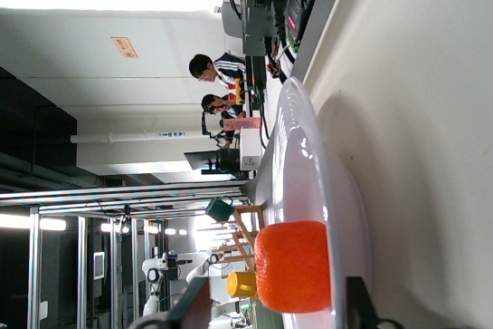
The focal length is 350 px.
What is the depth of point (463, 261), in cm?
11.6
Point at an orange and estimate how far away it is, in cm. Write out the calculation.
Position in the image: (292, 262)
Endpoints: (289, 222), (295, 312)
Size in the image = sqrt((295 - 289)^2 + (312 - 222)^2) = 90 px
Physical size ≈ 6.0 cm
Depth = focal length * physical size / size in the image = 350 * 6.0 / 90 = 23.3 cm
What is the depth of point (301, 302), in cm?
23.1
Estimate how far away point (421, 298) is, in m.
0.144
